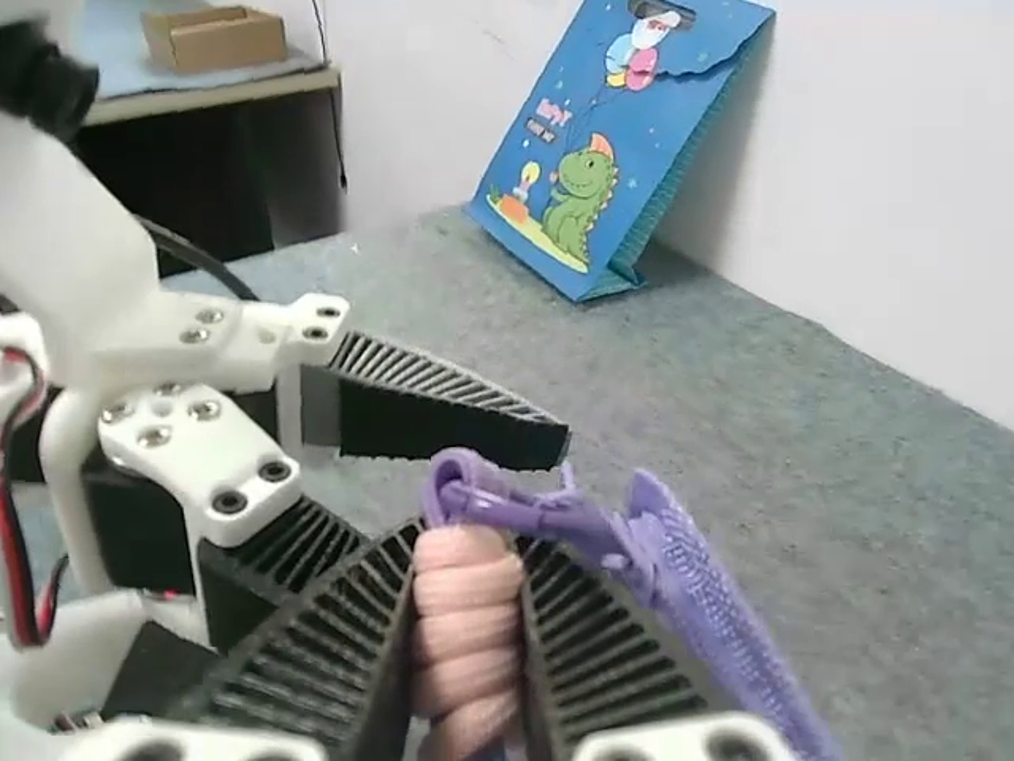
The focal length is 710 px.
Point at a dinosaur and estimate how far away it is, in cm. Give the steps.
Position in the image: (582, 195)
Edge pixels: (561, 250), (601, 135)
Size in the image = sqrt((601 - 561)^2 + (250 - 135)^2) = 122 px
Real size: about 10.3 cm
Distance = focal length * real size / size in the image = 710 * 10.3 / 122 = 59.9 cm
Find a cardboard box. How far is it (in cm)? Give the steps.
Position in the image: (214, 35)
Edge pixels: (148, 46), (283, 32)
Size in the image = sqrt((283 - 148)^2 + (46 - 32)^2) = 136 px
Real size: about 22.4 cm
Distance = focal length * real size / size in the image = 710 * 22.4 / 136 = 116.9 cm
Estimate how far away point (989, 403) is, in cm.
49.9
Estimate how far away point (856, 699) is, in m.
0.335
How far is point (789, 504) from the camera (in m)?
0.432
